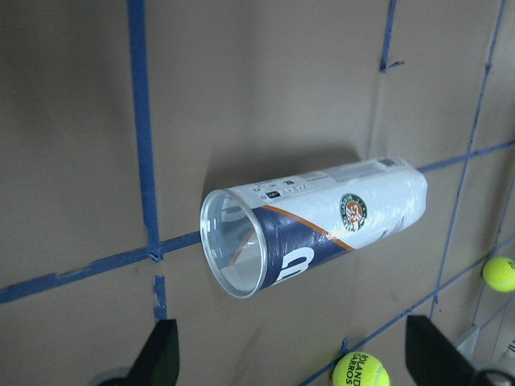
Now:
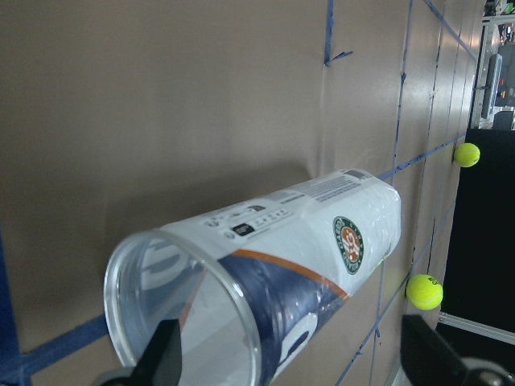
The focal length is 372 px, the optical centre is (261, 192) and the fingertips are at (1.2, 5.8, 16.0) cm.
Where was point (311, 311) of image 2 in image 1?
[308, 246]
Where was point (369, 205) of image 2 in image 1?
[384, 188]
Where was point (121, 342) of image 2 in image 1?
[207, 247]
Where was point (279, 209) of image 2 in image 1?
[303, 185]
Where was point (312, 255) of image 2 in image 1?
[317, 215]
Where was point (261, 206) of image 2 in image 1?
[292, 181]
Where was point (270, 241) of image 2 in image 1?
[288, 203]
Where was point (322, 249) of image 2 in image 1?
[326, 212]
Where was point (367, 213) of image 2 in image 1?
[379, 193]
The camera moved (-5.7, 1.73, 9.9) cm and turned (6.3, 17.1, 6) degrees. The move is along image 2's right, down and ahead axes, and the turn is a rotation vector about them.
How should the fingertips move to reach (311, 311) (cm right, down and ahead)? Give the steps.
Same point in image 1: (308, 246)
Lens distortion: small
Corrected for the turn = (308, 246) rotated by (-6.3, -17.1, -6) degrees = (204, 290)
Shift in x = 204 − 311 = -107 px
Pixels from centre = 204 − 261 = -57 px
Depth = (focal length × move right − pixels from centre × move ahead) ÷ shift = (372 × (-5.7) − (-57) × 9.9) ÷ (-107) = (-2120.4 − (-564.3)) ÷ (-107) = -1556.1 ÷ (-107) = 14.5 cm
Right of the camera = (x − centre x) × depth ÷ focal length = (311 − 261) × 14.5 ÷ 372 = 1.9 cm
Down from the camera = (y − centre y) × depth ÷ focal length = (311 − 192) × 14.5 ÷ 372 = 4.6 cm
Offset = (right, down, depth) − fingertips = (1.9, 4.6, 14.5) − (1.2, 5.8, 16.0) = (0.7, -1.2, -1.5) cm
Would the fingertips close on that exact spot? maybe
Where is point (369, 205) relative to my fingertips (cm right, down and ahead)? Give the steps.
Same point in image 1: (384, 188)
Lens distortion: small
Corrected for the turn = (384, 188) rotated by (-6.3, -17.1, -6) degrees = (270, 222)
Shift in x = 270 − 369 = -99 px
Pixels from centre = 270 − 261 = 9 px
Depth = (focal length × move right − pixels from centre × move ahead) ÷ shift = (372 × (-5.7) − 9 × 9.9) ÷ (-99) = (-2120.4 − 89.1) ÷ (-99) = -2209.5 ÷ (-99) = 22.3 cm
Right of the camera = (x − centre x) × depth ÷ focal length = (369 − 261) × 22.3 ÷ 372 = 6.5 cm
Down from the camera = (y − centre y) × depth ÷ focal length = (205 − 192) × 22.3 ÷ 372 = 0.8 cm
Offset = (right, down, depth) − fingertips = (6.5, 0.8, 22.3) − (1.2, 5.8, 16.0) = (5.3, -5.0, 6.3) cm
Would the fingertips close on that exact spot? no
